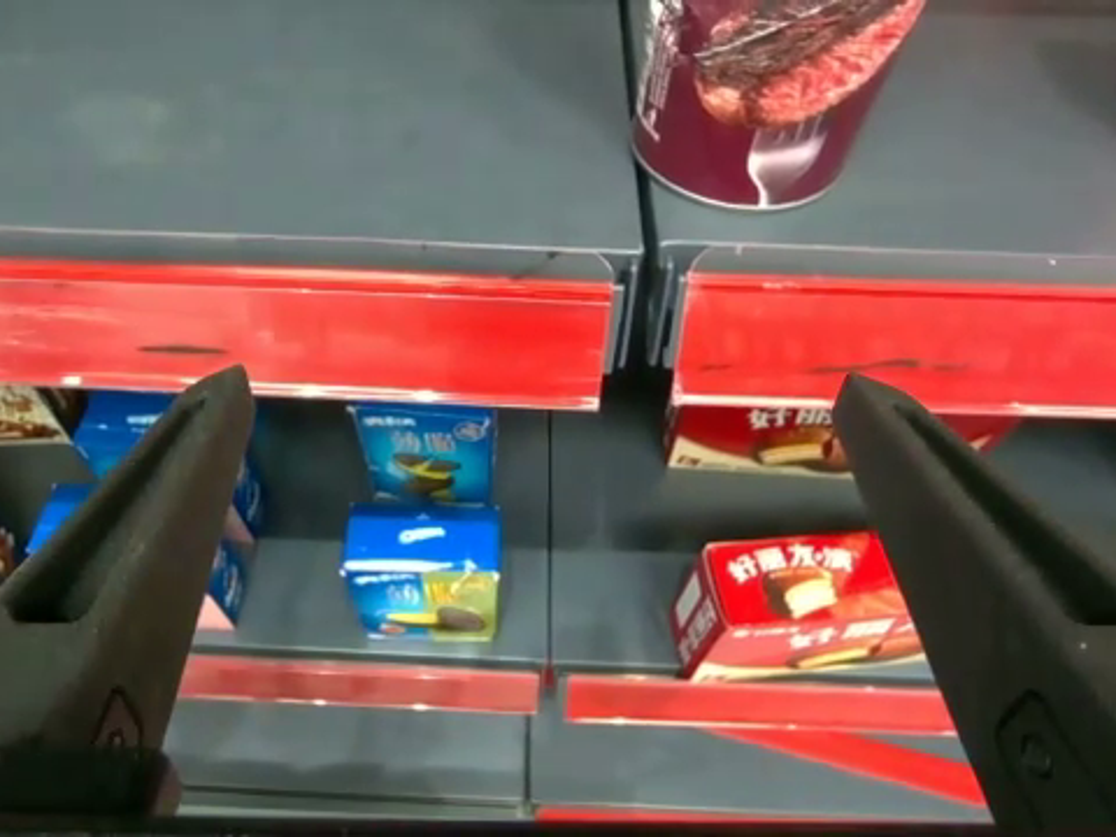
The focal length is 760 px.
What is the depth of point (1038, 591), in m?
0.081
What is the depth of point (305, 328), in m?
0.224
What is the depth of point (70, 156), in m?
0.238
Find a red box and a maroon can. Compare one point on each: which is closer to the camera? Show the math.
Red box: at (789, 605), depth: about 44.6 cm
Maroon can: at (768, 68), depth: about 18.2 cm
Comparison: 18.2 < 44.6
Closer: maroon can
